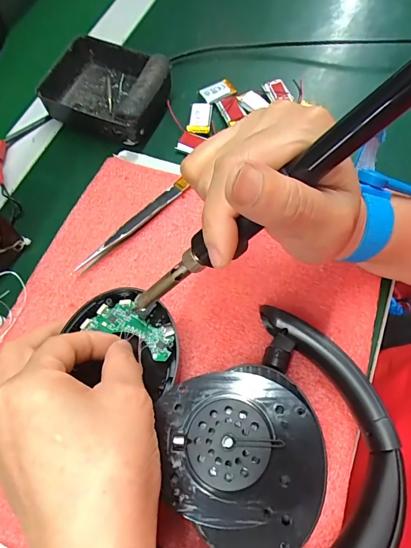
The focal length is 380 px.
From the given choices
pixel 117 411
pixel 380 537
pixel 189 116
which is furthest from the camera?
pixel 189 116

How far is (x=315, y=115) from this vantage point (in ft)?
0.519

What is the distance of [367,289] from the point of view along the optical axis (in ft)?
0.851

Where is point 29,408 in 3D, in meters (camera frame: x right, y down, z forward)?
(-0.070, 0.053, 0.152)

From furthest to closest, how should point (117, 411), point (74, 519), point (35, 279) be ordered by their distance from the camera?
point (35, 279), point (117, 411), point (74, 519)

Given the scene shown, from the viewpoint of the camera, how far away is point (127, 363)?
0.195m

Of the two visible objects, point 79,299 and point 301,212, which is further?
point 79,299

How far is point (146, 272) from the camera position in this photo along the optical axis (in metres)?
0.270

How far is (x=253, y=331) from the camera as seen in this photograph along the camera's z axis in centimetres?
25.0

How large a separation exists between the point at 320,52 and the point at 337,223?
0.298 m

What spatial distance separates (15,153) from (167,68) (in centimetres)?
14.6

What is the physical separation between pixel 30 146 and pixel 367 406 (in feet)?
1.064

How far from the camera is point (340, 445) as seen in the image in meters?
0.220

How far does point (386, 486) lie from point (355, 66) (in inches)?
14.31

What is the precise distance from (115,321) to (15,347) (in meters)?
0.058

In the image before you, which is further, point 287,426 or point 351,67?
point 351,67

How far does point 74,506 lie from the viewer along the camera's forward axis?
0.134m

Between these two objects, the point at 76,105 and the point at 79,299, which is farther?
the point at 76,105

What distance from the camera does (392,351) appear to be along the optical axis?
0.405 metres

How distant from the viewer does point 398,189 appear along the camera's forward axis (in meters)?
0.222

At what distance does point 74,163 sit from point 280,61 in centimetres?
22.5

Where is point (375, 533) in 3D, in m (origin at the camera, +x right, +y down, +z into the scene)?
(0.080, 0.122, 0.181)

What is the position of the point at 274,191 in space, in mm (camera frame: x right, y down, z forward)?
(24, -29, 134)
